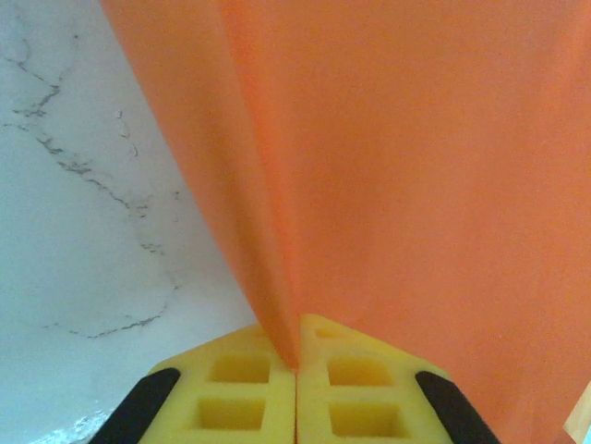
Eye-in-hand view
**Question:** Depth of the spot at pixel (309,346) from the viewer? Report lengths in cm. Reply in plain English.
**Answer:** 7.4 centimetres, roughly.

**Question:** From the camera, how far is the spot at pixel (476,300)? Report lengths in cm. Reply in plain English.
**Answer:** The spot at pixel (476,300) sits about 16.0 centimetres away.

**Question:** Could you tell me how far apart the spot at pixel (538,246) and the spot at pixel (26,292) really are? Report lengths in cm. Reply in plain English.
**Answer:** roughly 20.0 centimetres

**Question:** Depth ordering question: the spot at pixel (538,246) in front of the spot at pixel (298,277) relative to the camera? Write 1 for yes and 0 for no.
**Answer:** 0

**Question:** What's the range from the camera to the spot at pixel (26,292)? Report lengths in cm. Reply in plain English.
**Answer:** 9.0 centimetres or so.

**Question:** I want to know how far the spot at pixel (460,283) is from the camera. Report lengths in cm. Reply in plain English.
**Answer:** Looks like 15.4 centimetres.

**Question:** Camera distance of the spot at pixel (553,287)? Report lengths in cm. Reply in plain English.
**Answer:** About 18.1 centimetres from the camera.

